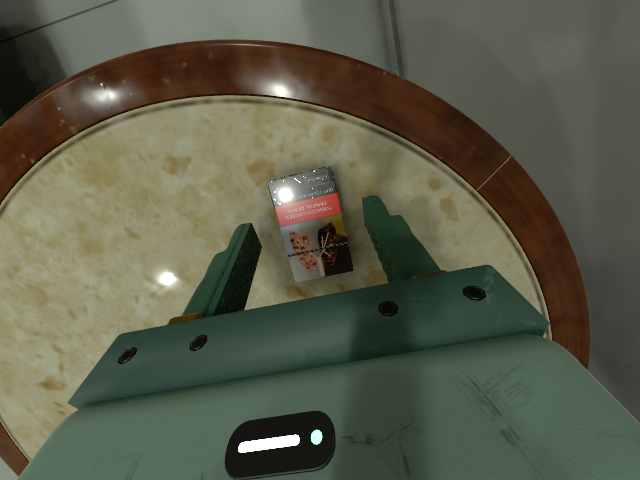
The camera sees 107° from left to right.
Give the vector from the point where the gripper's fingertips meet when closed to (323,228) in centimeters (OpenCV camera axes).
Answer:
(0.9, 0.3, 0.7)

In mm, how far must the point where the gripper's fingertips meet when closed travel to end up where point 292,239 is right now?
19

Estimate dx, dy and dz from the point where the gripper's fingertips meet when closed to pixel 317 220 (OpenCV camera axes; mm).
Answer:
(5, -2, 6)

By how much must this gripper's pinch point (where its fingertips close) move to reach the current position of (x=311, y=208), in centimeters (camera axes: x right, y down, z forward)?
(0.1, -1.0, 0.4)

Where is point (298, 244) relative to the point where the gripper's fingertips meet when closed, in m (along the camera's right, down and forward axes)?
(-0.008, 0.014, 0.011)

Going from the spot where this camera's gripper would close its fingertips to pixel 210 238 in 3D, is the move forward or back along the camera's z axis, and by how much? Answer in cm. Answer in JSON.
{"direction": "forward", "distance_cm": 2.9}

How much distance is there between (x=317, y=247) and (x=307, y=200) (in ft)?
0.11

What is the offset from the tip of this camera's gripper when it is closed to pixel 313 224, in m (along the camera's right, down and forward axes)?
(0.003, 0.000, 0.007)

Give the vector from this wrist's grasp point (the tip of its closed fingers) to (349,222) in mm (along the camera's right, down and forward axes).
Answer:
(29, -2, 22)

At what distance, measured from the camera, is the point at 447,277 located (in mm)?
62

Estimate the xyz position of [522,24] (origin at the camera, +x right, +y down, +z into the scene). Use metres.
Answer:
(0.201, -0.214, 0.234)

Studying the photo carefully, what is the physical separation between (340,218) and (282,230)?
0.04 meters

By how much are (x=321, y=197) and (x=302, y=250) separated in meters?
0.04

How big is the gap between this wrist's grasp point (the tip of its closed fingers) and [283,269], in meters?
0.05

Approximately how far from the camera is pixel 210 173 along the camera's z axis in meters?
0.17

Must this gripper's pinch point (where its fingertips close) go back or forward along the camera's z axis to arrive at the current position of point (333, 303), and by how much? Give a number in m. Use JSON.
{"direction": "back", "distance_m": 0.089}

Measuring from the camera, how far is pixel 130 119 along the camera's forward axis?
160mm

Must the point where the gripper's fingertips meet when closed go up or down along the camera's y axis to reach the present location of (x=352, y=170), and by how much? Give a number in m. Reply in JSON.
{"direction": "up", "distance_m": 0.038}

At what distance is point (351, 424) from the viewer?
40 mm

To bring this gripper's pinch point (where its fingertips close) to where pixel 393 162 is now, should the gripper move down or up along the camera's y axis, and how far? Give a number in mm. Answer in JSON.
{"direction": "up", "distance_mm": 43}
